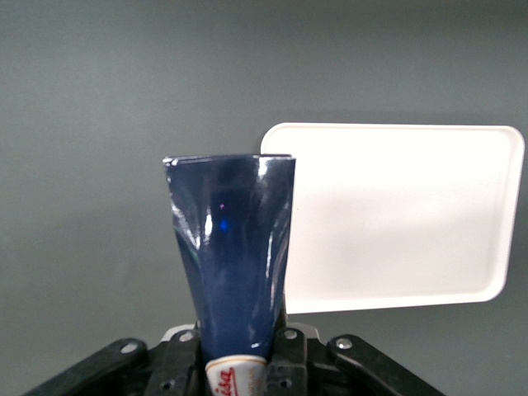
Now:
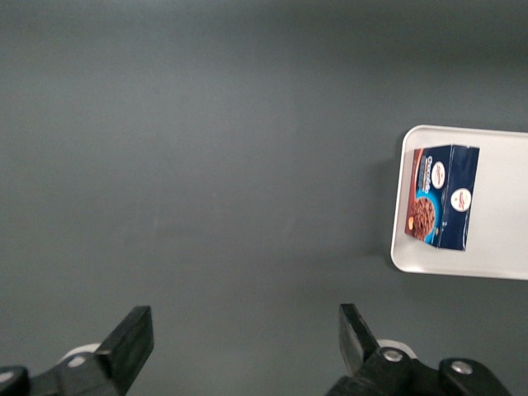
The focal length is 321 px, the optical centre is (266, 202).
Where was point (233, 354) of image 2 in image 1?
out of view
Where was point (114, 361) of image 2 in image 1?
on the gripper
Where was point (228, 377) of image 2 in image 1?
out of view
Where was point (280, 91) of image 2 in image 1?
[75, 87]
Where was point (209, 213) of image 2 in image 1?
[0, 268]
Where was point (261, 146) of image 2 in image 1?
[60, 169]
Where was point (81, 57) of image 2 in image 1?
out of view
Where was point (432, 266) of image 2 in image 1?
[317, 301]
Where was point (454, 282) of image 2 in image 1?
[346, 317]
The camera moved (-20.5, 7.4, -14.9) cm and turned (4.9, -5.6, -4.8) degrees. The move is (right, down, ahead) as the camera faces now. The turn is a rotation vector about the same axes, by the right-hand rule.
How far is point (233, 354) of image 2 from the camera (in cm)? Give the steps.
Same point in image 1: out of view, so can't triangulate
Depth by eye ≈ 61.2 cm
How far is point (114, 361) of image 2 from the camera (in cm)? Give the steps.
Same point in image 1: it moves with the camera, so can't triangulate
Depth by eye ≈ 11.4 cm
